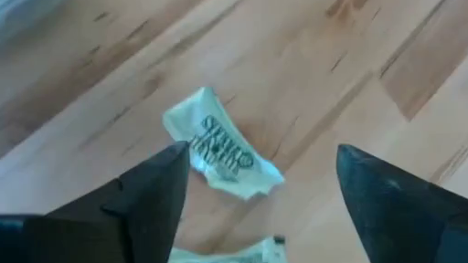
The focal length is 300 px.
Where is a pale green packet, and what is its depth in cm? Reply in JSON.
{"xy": [239, 173], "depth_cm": 14.8}
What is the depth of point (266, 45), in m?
0.16
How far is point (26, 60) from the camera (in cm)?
12.3
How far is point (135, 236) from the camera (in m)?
0.06
